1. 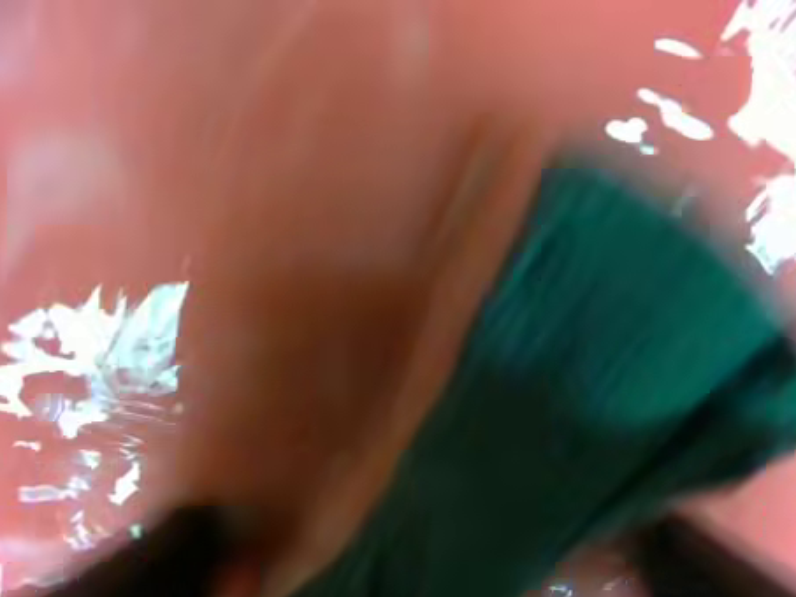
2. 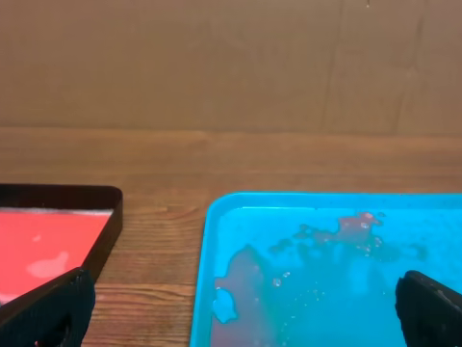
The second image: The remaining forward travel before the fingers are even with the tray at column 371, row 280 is 155 mm.
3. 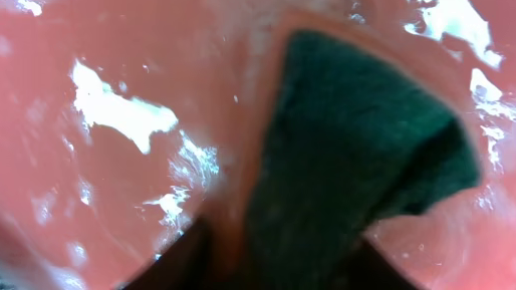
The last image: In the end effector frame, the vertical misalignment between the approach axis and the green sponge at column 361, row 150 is 30 mm up.
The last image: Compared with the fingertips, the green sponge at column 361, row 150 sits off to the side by 22 mm to the right.
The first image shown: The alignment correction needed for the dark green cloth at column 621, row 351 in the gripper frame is 28 mm to the right and 33 mm up.
